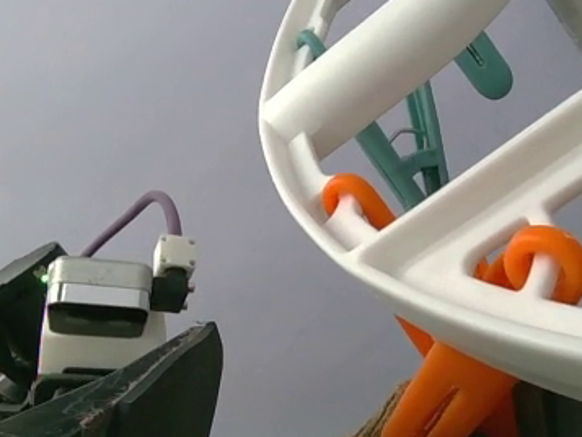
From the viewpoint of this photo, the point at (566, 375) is 0.080 m away.
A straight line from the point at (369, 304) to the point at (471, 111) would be 0.303 m long.
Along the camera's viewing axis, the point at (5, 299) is 0.360 m out.
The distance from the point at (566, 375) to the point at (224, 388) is 0.896 m.
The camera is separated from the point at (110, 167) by 0.875 m.
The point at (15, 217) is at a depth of 0.893 m.
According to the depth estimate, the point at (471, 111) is 0.854 m from the camera.
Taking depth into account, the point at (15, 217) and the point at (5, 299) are 0.573 m apart.
